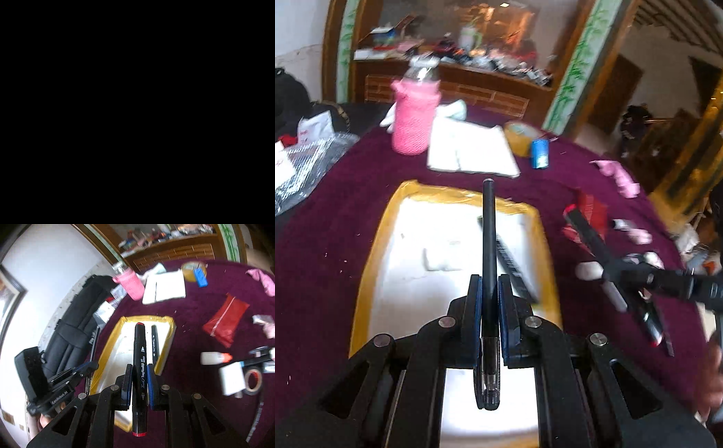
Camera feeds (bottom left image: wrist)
- What's the camera depth reading for the crinkly red pouch at (225,320)?
a. 0.11 m
b. 0.18 m
- b
- Does the napped cloth at (189,377) lie beyond 0.38 m of the camera?
a. Yes
b. No
- b
- I want to know how far the pink knitted bottle sleeve at (131,283) is from the napped cloth at (189,377).
a. 0.05 m
b. 0.19 m
c. 0.38 m
d. 0.10 m
- c
- Let me know the depth of the pink knitted bottle sleeve at (131,283).
a. 0.38 m
b. 0.70 m
- a
- Point (79,282) to point (158,338), how far?
a. 1.50 m
b. 3.01 m
c. 6.02 m
d. 0.75 m
- a
- Which is nearest the camera out of point (158,338) and point (165,254)?
a. point (158,338)
b. point (165,254)
- a
- Am I right that point (79,282) is closer to the camera than point (153,275), or not?
a. Yes
b. No
- b
- What margin of depth does point (87,341) have over point (180,304)?
a. 0.51 m
b. 0.77 m
c. 1.78 m
d. 1.17 m
- b
